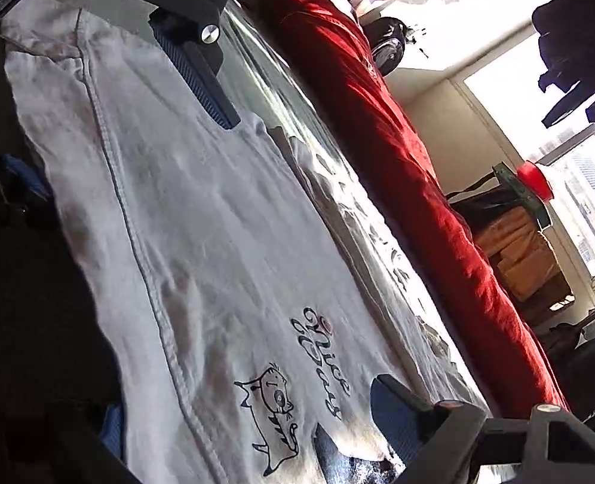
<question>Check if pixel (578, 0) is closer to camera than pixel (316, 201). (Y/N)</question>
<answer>N.</answer>
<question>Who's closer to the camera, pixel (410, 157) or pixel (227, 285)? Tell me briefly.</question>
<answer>pixel (227, 285)</answer>
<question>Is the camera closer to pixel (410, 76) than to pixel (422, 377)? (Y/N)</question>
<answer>N.</answer>
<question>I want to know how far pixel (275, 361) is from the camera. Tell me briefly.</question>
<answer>About 22.3 centimetres from the camera.</answer>
